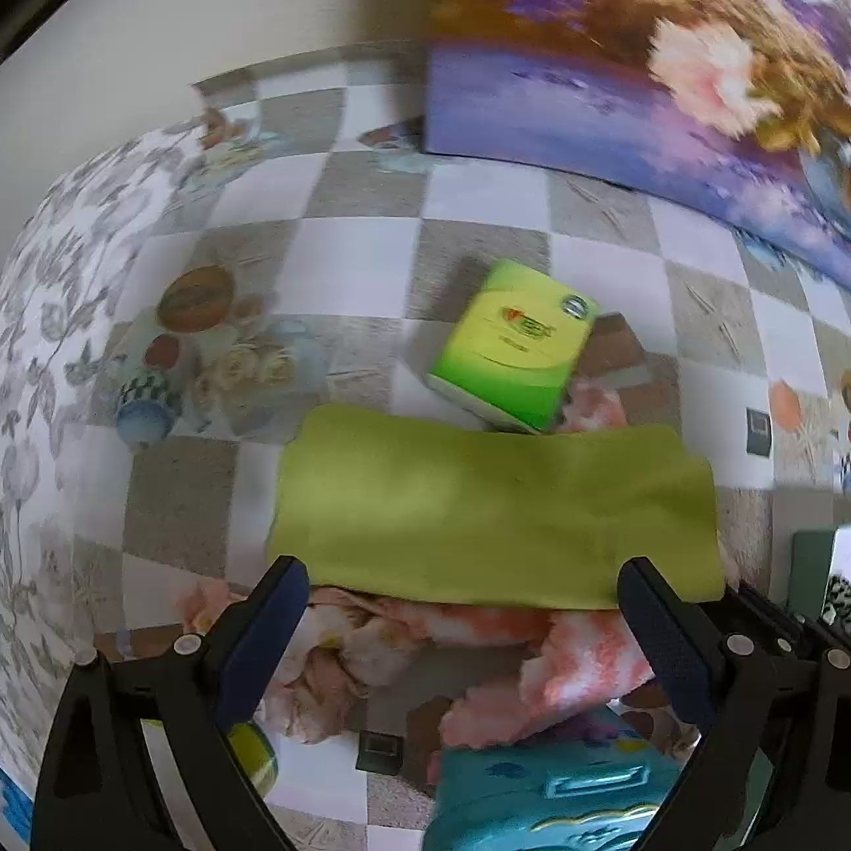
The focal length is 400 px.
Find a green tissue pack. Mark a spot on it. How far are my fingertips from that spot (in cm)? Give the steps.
Where the fingertips would meet: pixel (459, 554), depth ≈ 13.1 cm
Green tissue pack: pixel (515, 341), depth ≈ 14.6 cm
Ahead = object depth - fingertip depth = 14.6 - 13.1 = 1.5 cm
Right of the fingertips ≈ 2.1 cm
Down from the fingertips ≈ -7.5 cm
Total distance = √(ahead² + right² + down²) = √(1.5² + 2.1² + (-7.5)²) = 7.9 cm
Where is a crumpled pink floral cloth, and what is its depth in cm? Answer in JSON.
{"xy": [332, 655], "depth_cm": 12.5}
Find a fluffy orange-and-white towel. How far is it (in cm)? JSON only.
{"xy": [567, 662], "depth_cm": 10.5}
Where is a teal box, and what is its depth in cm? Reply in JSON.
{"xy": [548, 786], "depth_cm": 6.9}
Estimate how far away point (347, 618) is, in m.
0.13
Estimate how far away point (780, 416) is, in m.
0.17
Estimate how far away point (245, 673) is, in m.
0.07
